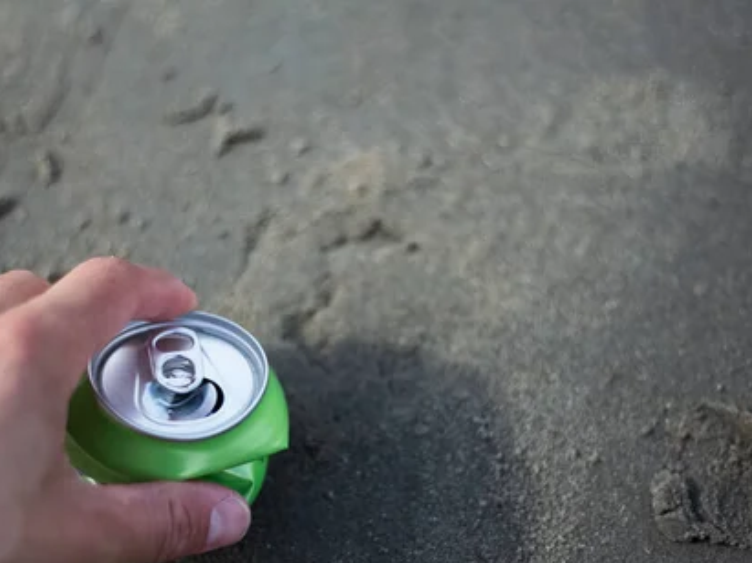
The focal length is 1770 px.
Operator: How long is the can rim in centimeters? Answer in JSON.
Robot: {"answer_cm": 5.6}
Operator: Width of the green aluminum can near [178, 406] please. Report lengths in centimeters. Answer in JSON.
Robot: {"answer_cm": 6.4}
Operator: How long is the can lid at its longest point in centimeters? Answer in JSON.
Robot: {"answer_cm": 5.3}
